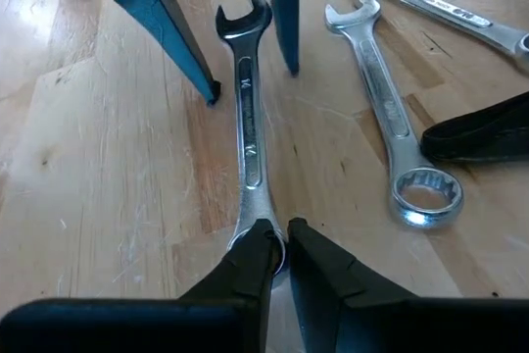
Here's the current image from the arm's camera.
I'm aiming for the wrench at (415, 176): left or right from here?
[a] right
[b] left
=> a
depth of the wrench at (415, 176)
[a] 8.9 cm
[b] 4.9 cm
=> a
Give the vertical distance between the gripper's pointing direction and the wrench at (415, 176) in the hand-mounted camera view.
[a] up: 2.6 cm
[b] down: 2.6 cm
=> a
